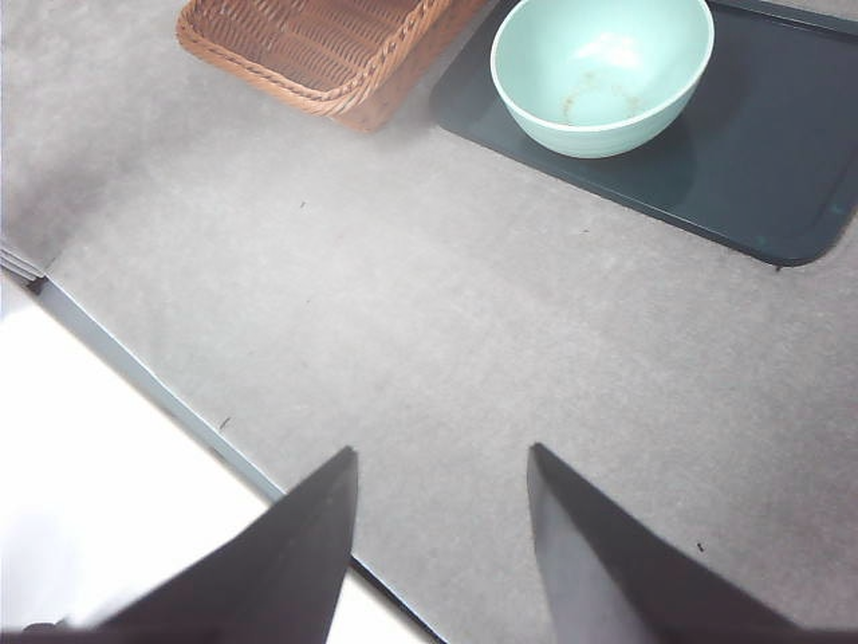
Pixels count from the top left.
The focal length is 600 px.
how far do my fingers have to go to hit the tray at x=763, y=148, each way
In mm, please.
right by 185 mm, up by 38 mm, forward by 256 mm
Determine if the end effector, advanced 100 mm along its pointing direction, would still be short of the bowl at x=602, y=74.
yes
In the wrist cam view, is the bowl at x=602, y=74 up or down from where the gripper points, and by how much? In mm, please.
up by 78 mm
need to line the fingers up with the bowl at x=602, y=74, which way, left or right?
right
